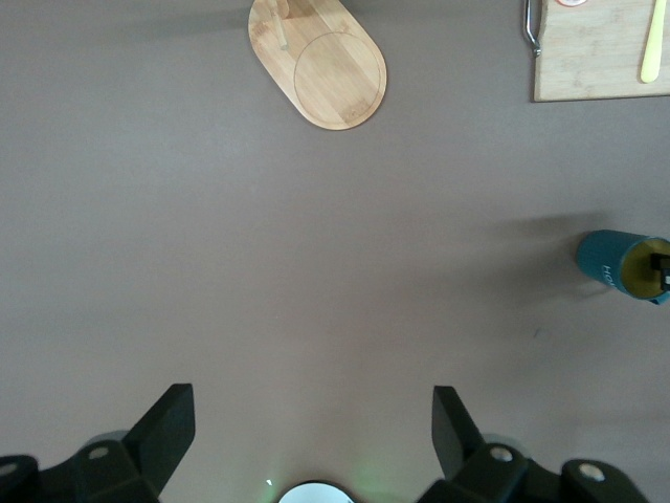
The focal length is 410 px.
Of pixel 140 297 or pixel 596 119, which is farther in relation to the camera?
pixel 140 297

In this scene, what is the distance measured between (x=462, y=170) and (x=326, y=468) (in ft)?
1.798

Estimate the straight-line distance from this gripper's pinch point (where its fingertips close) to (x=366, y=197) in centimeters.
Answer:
46.8

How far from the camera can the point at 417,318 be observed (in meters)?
0.643

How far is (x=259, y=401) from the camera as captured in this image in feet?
2.226

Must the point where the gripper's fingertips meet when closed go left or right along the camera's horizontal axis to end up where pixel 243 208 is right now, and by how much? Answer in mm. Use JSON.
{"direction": "left", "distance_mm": 132}

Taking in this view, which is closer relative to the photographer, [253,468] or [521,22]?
[521,22]

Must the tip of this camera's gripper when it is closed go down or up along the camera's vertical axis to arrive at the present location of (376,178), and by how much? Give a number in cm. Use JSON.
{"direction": "up", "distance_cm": 17.6}

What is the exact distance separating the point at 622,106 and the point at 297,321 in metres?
0.570

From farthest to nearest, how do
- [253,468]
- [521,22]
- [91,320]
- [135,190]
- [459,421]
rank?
[253,468], [91,320], [135,190], [521,22], [459,421]

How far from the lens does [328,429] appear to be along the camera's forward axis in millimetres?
687

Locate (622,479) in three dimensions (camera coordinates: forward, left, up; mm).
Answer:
(95, -67, -52)

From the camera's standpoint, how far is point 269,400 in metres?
0.678

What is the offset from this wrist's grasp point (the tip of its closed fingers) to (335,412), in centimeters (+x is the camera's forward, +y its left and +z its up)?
(51.6, -0.6, -20.0)

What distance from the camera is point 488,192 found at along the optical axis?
23.63 inches

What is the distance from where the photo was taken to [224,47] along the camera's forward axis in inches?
22.13

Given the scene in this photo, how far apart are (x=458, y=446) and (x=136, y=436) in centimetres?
9.3

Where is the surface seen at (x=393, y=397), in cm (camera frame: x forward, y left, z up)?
(67.3, -9.1, -23.5)

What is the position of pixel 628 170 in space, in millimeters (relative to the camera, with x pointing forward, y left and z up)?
(591, -427, 126)

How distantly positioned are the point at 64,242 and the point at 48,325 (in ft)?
0.474

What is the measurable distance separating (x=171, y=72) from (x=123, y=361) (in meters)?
0.459

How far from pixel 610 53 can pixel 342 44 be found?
0.362m

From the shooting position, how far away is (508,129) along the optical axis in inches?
22.87

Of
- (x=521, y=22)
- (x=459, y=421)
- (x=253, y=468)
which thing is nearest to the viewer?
(x=459, y=421)

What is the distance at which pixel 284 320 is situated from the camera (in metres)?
0.647

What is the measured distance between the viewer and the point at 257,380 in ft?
2.198

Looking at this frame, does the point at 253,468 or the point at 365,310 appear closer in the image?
the point at 365,310
